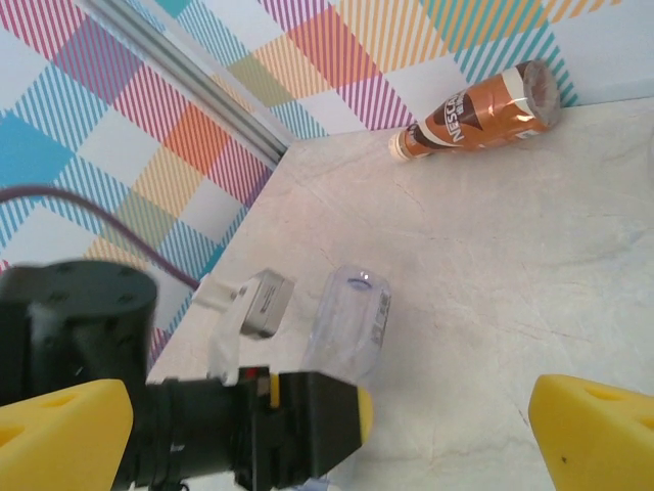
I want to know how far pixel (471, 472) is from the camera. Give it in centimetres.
The depth is 24.8 cm.
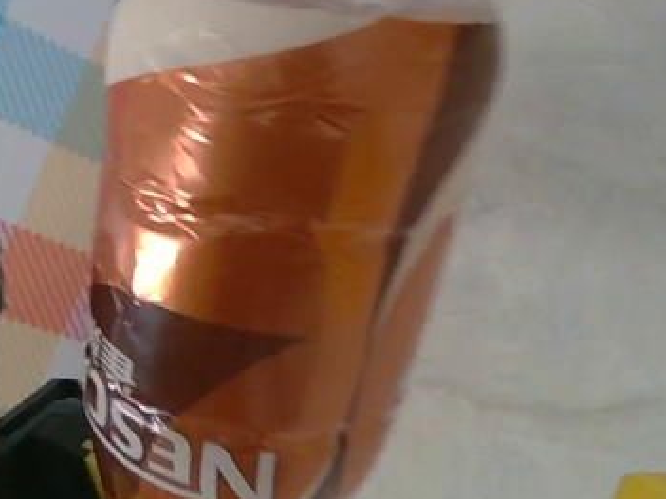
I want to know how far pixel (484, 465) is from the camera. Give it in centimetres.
The depth is 42.0 cm.
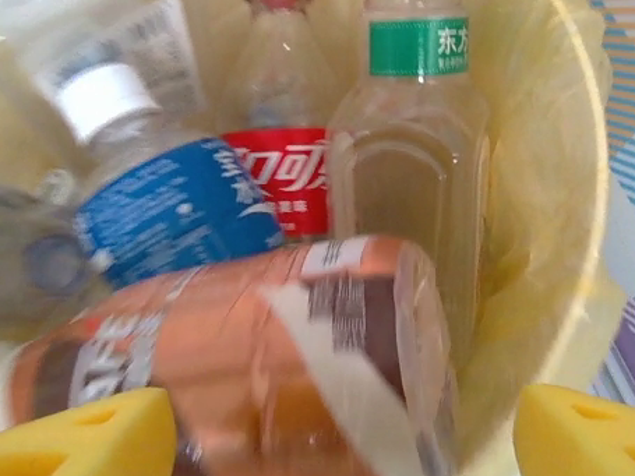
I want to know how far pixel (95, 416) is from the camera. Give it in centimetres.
The depth is 8.2 cm.
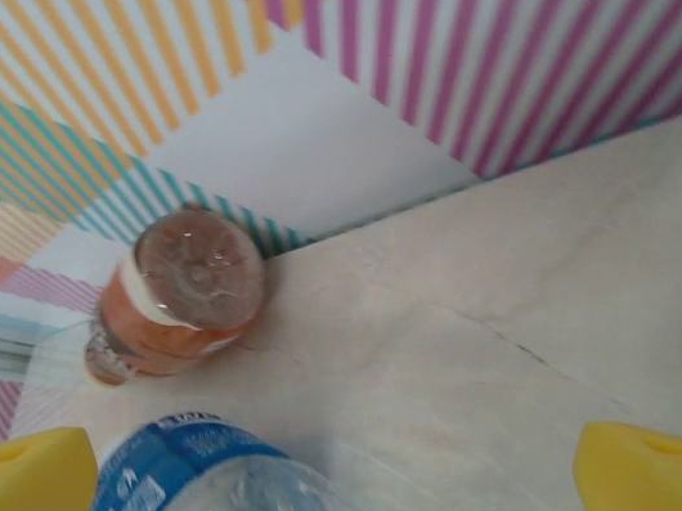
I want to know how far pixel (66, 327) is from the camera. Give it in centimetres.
The depth is 45.6 cm.
